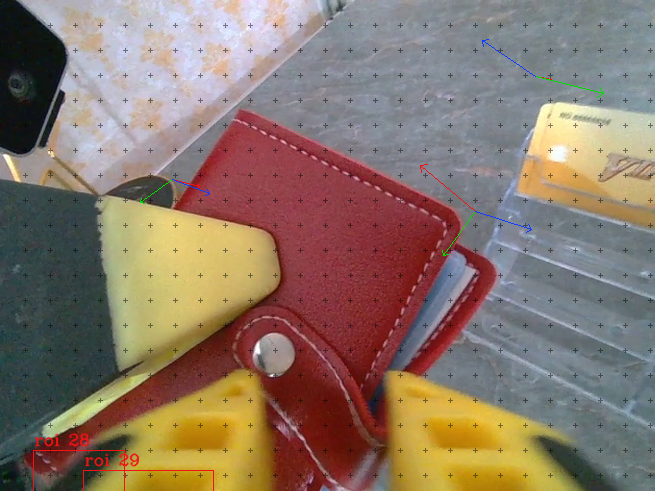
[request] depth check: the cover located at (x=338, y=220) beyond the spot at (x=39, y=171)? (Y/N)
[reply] N
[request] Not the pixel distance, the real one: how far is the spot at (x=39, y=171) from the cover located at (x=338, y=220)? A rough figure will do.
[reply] 39 centimetres
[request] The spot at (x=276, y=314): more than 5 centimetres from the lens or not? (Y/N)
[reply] Y
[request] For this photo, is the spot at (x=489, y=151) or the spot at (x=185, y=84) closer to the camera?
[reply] the spot at (x=489, y=151)
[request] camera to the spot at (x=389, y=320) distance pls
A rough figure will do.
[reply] 9 centimetres
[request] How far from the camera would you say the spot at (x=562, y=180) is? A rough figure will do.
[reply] 23 centimetres
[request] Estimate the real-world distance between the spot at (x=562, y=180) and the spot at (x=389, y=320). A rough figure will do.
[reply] 20 centimetres
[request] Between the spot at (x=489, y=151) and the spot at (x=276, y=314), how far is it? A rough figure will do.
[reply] 34 centimetres
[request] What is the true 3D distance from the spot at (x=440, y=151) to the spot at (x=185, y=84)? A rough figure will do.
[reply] 43 centimetres
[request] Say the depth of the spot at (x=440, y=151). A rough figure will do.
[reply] 39 centimetres
